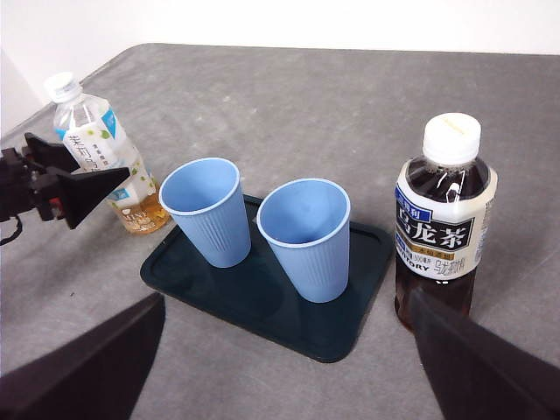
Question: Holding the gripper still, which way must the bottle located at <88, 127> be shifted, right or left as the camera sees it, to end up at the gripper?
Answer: right

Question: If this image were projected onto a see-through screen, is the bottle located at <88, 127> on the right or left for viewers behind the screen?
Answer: right

